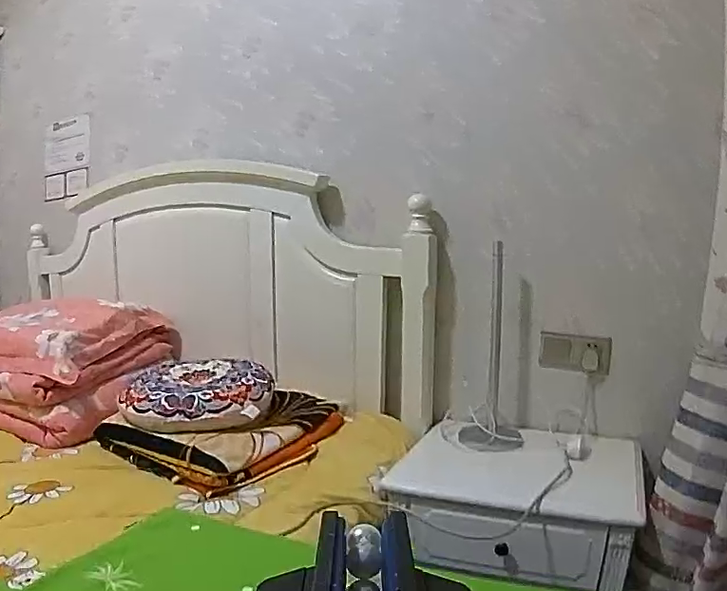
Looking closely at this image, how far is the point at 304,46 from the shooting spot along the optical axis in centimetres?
155.3

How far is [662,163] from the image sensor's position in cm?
121.7

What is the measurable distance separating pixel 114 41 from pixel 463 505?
6.177 feet

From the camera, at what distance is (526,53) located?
1.32 meters

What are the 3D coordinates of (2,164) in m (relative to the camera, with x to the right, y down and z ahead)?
(-1.548, -0.626, 2.166)

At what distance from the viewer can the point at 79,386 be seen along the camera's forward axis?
4.524 feet

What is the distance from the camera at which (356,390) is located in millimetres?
1540

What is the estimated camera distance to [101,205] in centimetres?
184.8

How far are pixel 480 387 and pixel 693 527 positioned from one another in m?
0.66

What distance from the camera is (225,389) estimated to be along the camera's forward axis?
127.3cm

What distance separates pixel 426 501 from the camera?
1.07 metres

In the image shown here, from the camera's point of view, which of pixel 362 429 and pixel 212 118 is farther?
pixel 212 118

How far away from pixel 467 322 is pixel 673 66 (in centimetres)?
82.9

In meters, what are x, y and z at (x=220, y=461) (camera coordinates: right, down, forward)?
(-0.292, 0.333, 1.139)

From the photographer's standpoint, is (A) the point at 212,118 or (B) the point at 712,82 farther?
(A) the point at 212,118

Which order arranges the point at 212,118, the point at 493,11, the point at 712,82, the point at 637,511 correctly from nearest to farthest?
the point at 637,511, the point at 712,82, the point at 493,11, the point at 212,118

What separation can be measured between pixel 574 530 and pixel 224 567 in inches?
27.15
